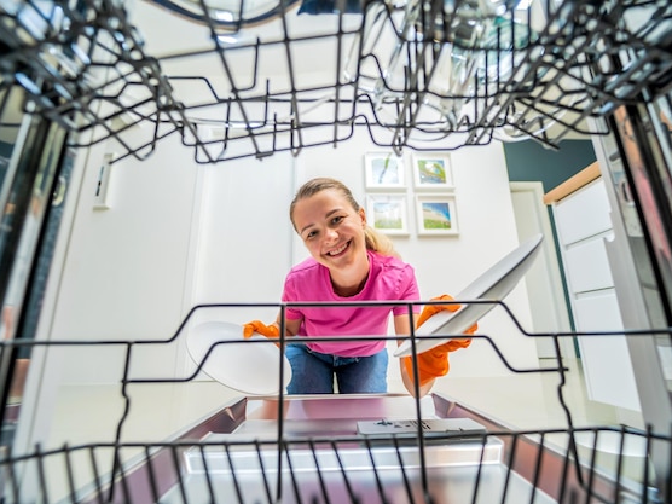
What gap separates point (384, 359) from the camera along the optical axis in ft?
3.19

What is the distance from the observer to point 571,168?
9.20 feet

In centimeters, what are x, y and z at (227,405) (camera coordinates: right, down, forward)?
(-17, 24, 51)

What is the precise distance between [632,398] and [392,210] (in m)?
1.61

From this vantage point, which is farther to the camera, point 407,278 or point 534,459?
point 407,278

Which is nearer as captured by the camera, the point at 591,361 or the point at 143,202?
the point at 591,361

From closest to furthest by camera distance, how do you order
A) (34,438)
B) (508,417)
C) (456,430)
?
(34,438) < (456,430) < (508,417)

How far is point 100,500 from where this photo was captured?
0.73 ft

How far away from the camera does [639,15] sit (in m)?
0.27

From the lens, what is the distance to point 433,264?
2.26 metres

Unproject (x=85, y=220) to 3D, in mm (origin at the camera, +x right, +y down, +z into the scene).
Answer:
(-224, -28, 303)

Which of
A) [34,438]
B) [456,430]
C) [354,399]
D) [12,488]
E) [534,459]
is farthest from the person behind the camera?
[354,399]

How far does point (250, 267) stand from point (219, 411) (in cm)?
178

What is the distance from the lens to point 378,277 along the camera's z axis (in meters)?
0.81

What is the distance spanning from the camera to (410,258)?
2.26 meters

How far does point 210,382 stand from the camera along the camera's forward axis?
1930 millimetres

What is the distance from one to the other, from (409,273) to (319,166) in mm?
1710

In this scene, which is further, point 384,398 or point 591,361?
point 591,361

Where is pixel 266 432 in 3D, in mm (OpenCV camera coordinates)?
(-92, 241, 445)

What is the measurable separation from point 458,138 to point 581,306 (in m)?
1.59

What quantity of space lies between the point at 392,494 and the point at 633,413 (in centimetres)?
124

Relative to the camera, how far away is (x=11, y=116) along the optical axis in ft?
0.84

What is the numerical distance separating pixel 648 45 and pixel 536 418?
1178mm
